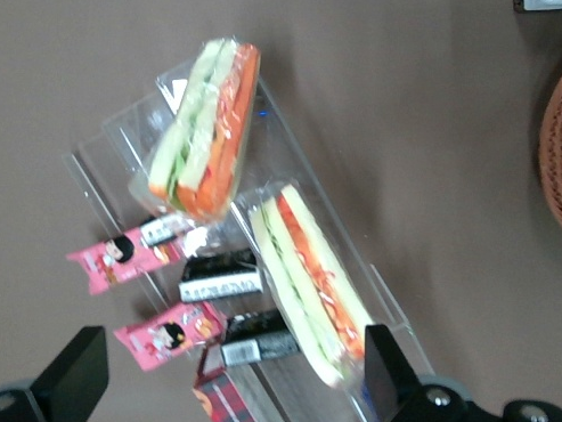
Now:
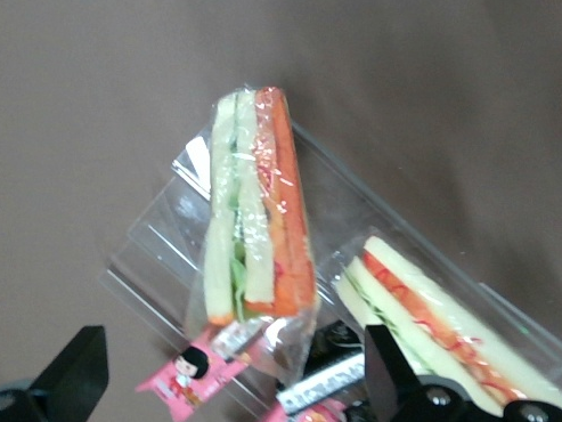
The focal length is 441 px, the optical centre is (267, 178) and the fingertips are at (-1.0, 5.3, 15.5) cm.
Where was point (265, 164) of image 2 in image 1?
[225, 99]
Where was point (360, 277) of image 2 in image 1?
[270, 212]
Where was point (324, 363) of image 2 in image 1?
[223, 272]
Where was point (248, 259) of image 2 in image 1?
[189, 158]
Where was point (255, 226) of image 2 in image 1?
[203, 139]
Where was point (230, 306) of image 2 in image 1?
[166, 183]
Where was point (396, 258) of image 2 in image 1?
[300, 205]
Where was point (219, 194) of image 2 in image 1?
[184, 107]
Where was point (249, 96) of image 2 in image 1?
[232, 46]
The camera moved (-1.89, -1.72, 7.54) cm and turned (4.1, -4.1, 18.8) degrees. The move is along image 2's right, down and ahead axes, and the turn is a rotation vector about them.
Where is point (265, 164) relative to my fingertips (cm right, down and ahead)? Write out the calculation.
Same point in image 1: (225, 99)
Lens distortion: small
With the camera's turn undone = (225, 99) rotated by (-4.1, 4.1, -18.8) degrees = (239, 143)
Parallax in x = 239 - 265 = -26 px
Pixels from centre = 239 - 267 = -28 px
Depth = (focal length · move right - pixels from centre · move ahead) / parallax = (441 · (-1.89) - (-28) · 7.54) / (-26) = (-833.49 - (-211.12)) / (-26) = -622.37 / (-26) = 23.9 cm
Right of the camera = (x - centre x) · depth / focal length = (265 - 267) · 23.9 / 441 = -0.1 cm
Down from the camera = (y - centre y) · depth / focal length = (164 - 178) · 23.9 / 441 = -0.8 cm
Offset = (right, down, depth) - fingertips = (-0.1, -0.8, 23.9) - (-1.0, 5.3, 15.5) = (0.9, -6.1, 8.4) cm
Between the fingers? no
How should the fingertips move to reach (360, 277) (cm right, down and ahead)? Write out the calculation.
Same point in image 1: (270, 212)
Lens distortion: small
With the camera's turn undone = (270, 212) rotated by (-4.1, 4.1, -18.8) degrees = (317, 236)
Parallax in x = 317 - 360 = -43 px
Pixels from centre = 317 - 267 = 50 px
Depth = (focal length · move right - pixels from centre · move ahead) / parallax = (441 · (-1.89) - 50 · 7.54) / (-43) = (-833.49 - 377) / (-43) = -1210.49 / (-43) = 28.2 cm
Right of the camera = (x - centre x) · depth / focal length = (360 - 267) · 28.2 / 441 = 5.9 cm
Down from the camera = (y - centre y) · depth / focal length = (277 - 178) · 28.2 / 441 = 6.3 cm
Offset = (right, down, depth) - fingertips = (5.9, 6.3, 28.2) - (-1.0, 5.3, 15.5) = (6.9, 1.0, 12.7) cm
Between the fingers? no
